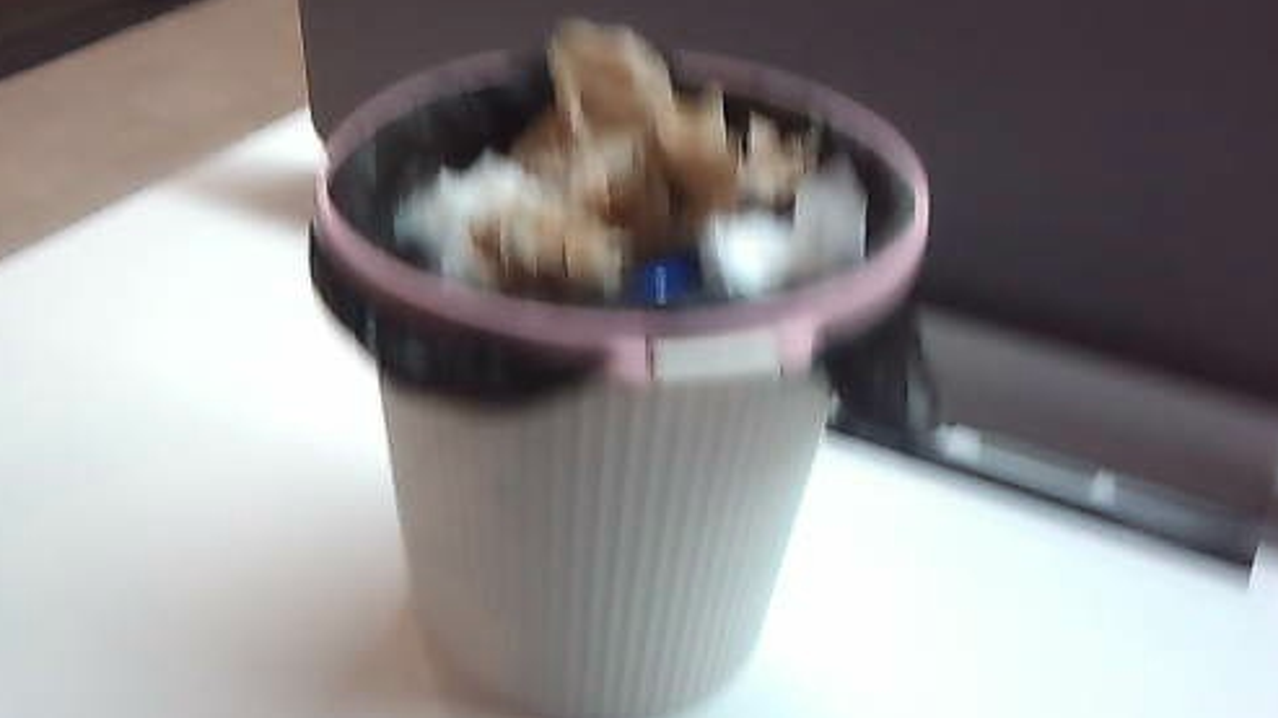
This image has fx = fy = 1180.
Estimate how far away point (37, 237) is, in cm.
262.6
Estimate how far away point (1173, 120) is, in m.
0.672
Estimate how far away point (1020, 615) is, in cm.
64.4
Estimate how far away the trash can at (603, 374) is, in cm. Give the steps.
Real size ~ 21.1 cm
Opposite edges: (314, 278), (815, 445)
Apparent size = sqrt((815 - 314)**2 + (445 - 278)**2) = 528 px
Distance from the camera = focal length * real size / apparent size = 1180 * 21.1 / 528 = 47.2 cm
